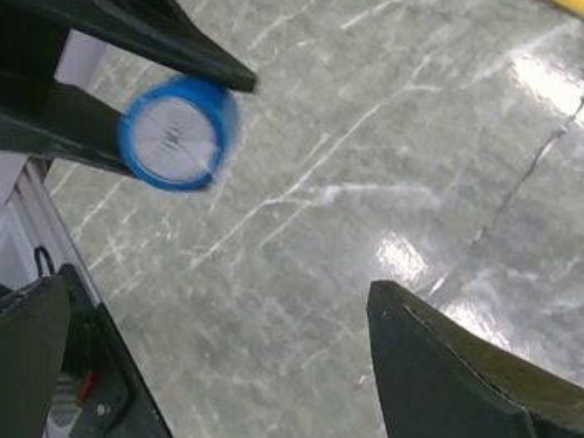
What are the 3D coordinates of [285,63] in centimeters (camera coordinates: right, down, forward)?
(-0.6, -13.0, 54.5)

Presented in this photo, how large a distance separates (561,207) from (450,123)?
9.2 cm

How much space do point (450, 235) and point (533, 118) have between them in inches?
3.38

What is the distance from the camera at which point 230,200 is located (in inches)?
22.26

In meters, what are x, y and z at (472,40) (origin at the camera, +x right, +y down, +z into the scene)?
(0.116, -0.116, 0.432)

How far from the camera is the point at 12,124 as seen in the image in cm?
17.1

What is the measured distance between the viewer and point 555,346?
0.370 m

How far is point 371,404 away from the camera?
1.450 ft

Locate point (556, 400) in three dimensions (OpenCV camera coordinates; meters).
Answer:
(0.032, 0.022, 0.082)

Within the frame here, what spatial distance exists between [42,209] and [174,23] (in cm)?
66.8

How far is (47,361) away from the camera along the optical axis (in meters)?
0.130

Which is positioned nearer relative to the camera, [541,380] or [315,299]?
[541,380]

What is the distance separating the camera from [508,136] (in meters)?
0.405

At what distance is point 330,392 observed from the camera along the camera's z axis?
18.33 inches

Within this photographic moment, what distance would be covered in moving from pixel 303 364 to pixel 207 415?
0.116 metres

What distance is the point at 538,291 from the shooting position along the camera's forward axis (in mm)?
381

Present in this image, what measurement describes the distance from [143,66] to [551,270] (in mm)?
479

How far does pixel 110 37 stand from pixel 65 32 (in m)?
0.061

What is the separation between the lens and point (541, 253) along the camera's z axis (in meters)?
0.382

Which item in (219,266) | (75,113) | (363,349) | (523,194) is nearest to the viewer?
(75,113)

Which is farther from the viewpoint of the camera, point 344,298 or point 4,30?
point 344,298

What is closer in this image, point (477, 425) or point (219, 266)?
point (477, 425)

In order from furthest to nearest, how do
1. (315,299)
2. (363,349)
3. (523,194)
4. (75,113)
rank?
(315,299)
(363,349)
(523,194)
(75,113)
